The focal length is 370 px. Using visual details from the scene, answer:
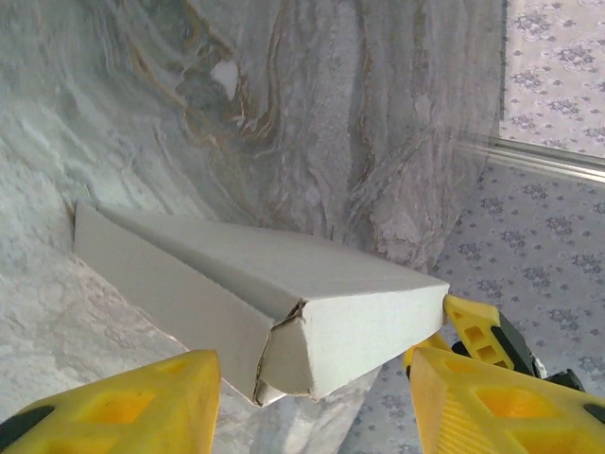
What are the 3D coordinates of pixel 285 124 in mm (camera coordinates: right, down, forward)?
(-16, -74, 266)

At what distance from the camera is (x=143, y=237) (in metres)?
0.144

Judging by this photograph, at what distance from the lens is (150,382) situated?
0.237ft

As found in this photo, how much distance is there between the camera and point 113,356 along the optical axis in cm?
22.0

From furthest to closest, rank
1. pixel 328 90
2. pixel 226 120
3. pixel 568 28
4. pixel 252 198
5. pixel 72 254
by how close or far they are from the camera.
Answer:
pixel 568 28, pixel 328 90, pixel 252 198, pixel 226 120, pixel 72 254

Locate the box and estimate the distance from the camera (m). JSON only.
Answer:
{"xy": [321, 331], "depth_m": 0.112}

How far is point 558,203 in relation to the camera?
74.6cm

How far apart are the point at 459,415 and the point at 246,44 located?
0.218 metres

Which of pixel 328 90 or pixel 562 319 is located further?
pixel 562 319

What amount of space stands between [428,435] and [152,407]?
5.7cm

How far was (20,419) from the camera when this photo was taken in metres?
0.060

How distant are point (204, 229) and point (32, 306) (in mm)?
88

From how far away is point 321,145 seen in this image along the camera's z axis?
308 mm

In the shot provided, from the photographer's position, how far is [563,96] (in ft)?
2.092

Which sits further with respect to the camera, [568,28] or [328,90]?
[568,28]

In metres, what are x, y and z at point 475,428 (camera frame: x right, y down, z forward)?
(0.026, 0.031, 0.057)

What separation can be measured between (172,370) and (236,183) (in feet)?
0.598

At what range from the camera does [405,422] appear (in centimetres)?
69.2
